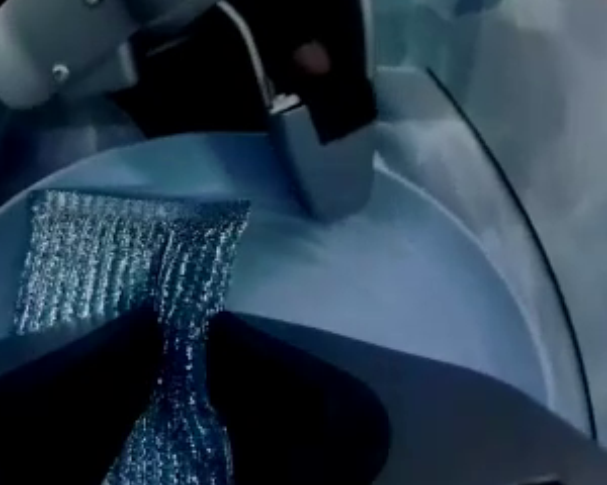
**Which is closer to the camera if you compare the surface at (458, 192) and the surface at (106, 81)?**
the surface at (106, 81)

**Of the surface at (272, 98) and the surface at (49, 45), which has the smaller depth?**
the surface at (49, 45)

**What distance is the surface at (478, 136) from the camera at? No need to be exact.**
around 0.22 meters

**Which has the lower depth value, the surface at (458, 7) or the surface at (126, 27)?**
the surface at (126, 27)

